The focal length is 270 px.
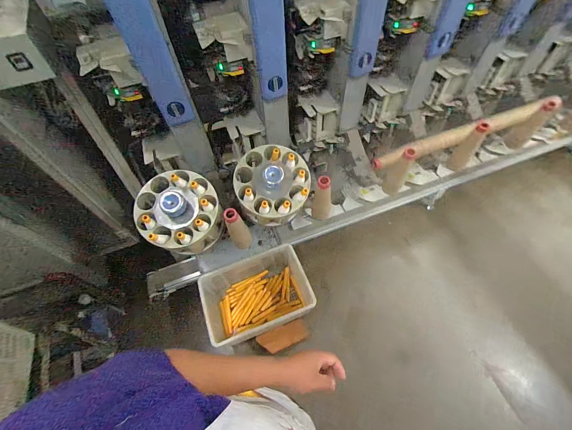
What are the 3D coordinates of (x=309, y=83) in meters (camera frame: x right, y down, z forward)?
(0.090, -0.502, 1.020)

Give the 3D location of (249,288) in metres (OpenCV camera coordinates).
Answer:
(-0.203, 0.412, 1.497)

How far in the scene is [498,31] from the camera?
1036 mm

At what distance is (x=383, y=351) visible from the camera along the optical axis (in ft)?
4.12

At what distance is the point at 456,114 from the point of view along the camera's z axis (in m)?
1.30

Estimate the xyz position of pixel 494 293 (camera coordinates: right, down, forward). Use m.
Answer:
(1.189, 0.447, 1.524)

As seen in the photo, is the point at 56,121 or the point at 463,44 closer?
the point at 56,121

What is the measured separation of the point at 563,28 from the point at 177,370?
1877 millimetres

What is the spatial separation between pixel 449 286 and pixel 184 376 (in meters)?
1.61

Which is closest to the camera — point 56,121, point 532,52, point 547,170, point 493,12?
point 56,121

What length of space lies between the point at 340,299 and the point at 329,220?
0.45 m

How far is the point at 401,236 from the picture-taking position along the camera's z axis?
174.1 centimetres

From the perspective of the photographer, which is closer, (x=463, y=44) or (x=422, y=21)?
(x=422, y=21)

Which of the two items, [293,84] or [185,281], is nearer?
[293,84]

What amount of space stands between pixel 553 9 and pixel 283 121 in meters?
1.19

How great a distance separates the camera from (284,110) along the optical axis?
96.8 cm

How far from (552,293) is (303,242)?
5.396 feet

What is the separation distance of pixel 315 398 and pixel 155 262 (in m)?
1.00

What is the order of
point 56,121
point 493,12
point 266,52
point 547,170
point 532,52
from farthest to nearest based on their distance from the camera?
point 547,170
point 532,52
point 493,12
point 56,121
point 266,52

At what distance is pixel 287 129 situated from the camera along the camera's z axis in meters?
1.04

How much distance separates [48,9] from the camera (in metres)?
0.66

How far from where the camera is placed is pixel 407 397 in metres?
1.14

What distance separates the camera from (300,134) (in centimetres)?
119.7
